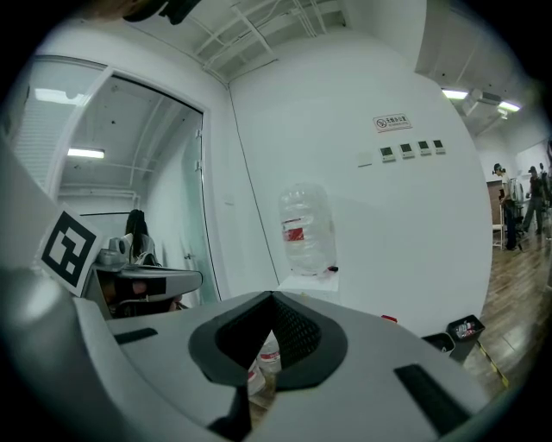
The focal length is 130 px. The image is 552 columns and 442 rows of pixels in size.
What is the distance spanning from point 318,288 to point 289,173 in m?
0.71

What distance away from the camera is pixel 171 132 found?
137.4 centimetres

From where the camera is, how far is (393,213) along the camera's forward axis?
1.904 feet

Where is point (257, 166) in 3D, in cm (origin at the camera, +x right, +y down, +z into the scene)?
(-13.7, -43.4, 94.4)

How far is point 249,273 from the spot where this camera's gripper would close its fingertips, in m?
0.99

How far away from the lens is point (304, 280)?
602 millimetres

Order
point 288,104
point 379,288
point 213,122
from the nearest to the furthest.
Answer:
point 379,288 < point 288,104 < point 213,122

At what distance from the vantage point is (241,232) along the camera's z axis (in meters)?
1.03

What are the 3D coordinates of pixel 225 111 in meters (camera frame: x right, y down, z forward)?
(-0.524, -1.169, 1.074)

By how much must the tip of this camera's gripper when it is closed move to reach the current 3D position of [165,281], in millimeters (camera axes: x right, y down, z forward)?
(-114, 12, 4)

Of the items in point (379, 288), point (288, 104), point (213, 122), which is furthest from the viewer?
point (213, 122)

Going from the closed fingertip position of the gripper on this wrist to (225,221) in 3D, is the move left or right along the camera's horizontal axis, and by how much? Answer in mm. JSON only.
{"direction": "left", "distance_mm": 370}

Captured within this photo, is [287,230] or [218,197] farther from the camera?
[218,197]

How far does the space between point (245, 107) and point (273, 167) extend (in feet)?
2.51

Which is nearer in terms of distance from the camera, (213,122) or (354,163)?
(354,163)

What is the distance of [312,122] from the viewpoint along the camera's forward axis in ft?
2.47

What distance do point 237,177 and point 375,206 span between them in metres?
1.01

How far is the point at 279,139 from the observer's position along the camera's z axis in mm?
863

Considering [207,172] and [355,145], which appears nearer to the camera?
[355,145]

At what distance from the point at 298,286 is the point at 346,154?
790 mm

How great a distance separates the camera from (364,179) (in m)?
0.65

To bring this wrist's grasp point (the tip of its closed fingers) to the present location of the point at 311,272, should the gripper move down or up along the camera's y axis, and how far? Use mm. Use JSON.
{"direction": "down", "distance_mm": 188}

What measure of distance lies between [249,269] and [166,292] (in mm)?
954

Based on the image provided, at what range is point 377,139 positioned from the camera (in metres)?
0.58

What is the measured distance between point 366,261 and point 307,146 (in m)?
0.81

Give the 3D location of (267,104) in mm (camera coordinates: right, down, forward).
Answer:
(-65, -1014, 892)

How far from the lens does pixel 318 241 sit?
22.27 inches
